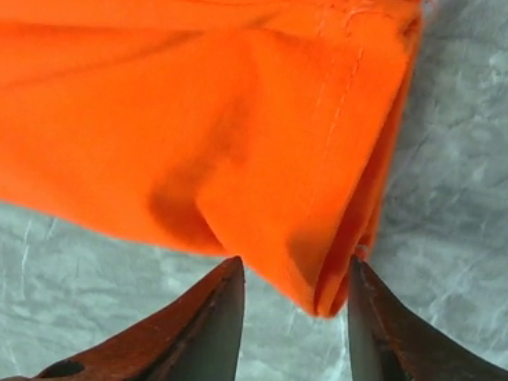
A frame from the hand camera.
### Does the extended centerline of the gripper come within 3.8 cm of the cloth at (141, 58)? Yes or no?
no

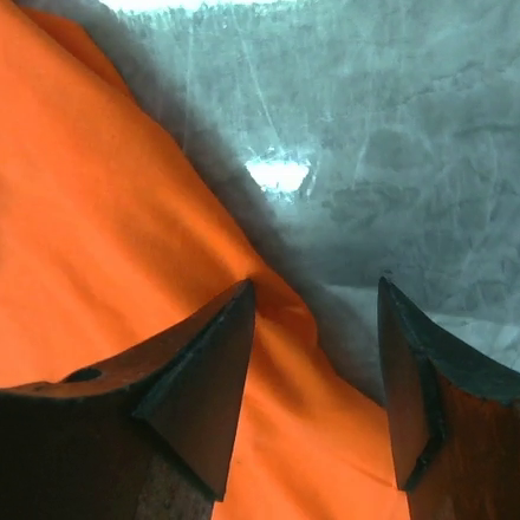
### Does the extended centerline of the gripper come within 4 cm of the cloth at (89, 239)? Yes or no?
no

